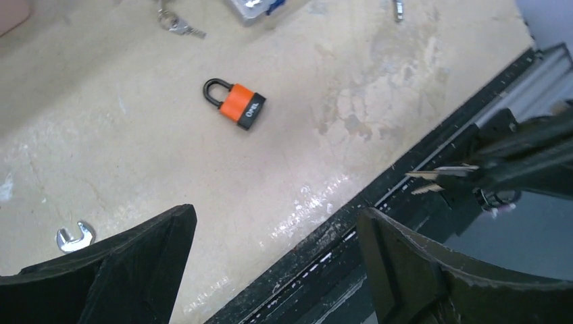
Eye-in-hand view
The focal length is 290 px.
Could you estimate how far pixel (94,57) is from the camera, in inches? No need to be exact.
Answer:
Approximately 13 inches.
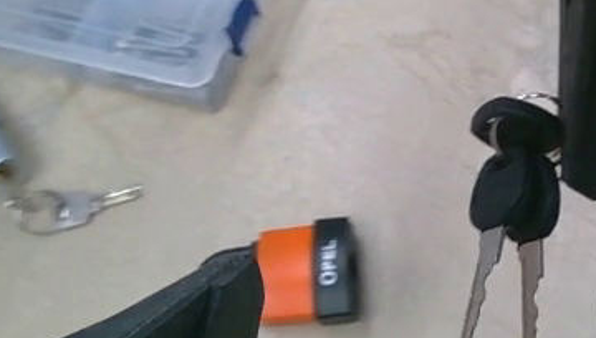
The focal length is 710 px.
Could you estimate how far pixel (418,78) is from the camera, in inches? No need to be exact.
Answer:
Approximately 15 inches.
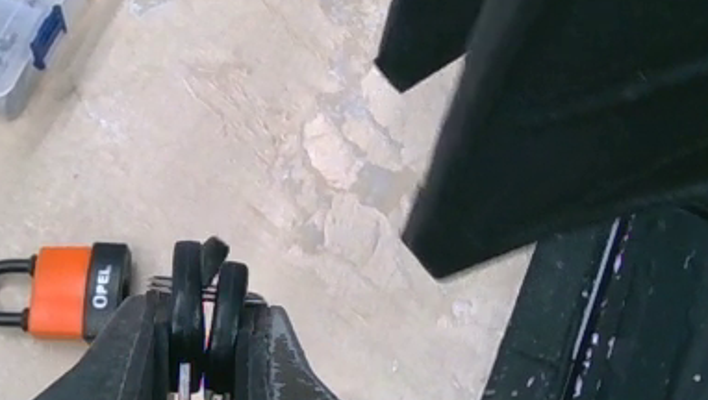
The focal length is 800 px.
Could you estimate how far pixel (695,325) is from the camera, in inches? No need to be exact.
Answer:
Approximately 16 inches.
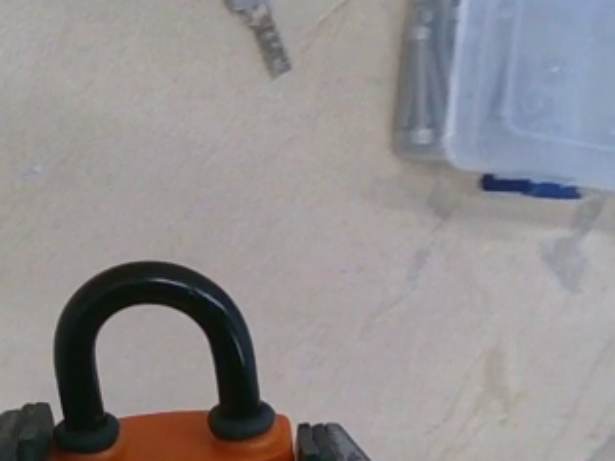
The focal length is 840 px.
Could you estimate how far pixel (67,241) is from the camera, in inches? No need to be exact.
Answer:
Approximately 10 inches.
